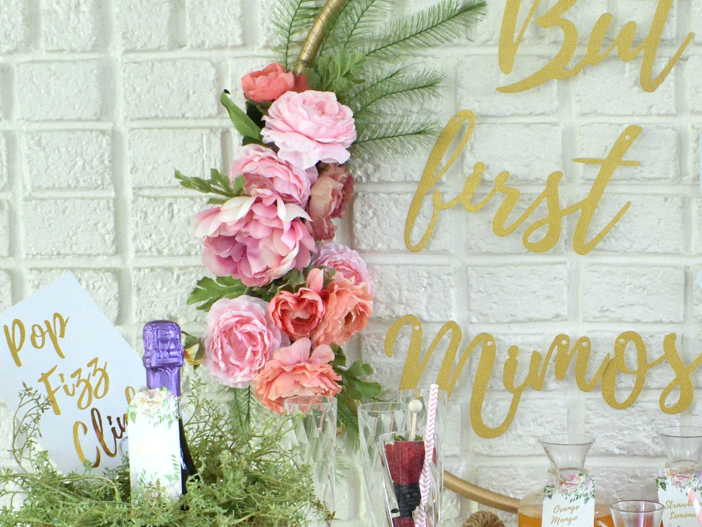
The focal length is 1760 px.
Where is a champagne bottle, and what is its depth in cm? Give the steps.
Pixel: (167, 374)
Opposite edges: (156, 319), (185, 489)
Apparent size = √((185 − 156)² + (489 − 319)²) = 172 px
Actual size ≈ 13.5 cm
Depth = focal length × actual size ÷ apparent size = 1760 × 13.5 ÷ 172 = 138.1 cm
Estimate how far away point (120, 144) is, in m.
1.673
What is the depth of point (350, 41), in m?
1.612
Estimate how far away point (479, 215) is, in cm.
166.4
